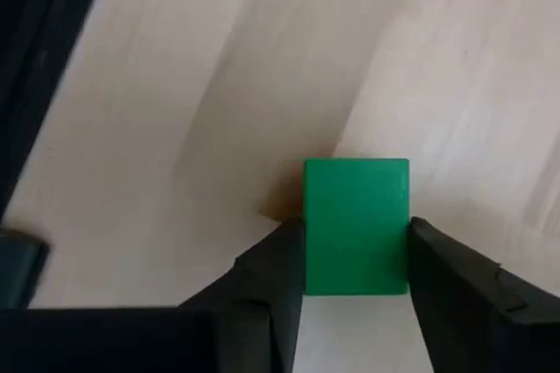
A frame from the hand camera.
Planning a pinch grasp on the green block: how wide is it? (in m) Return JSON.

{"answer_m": 0.027}

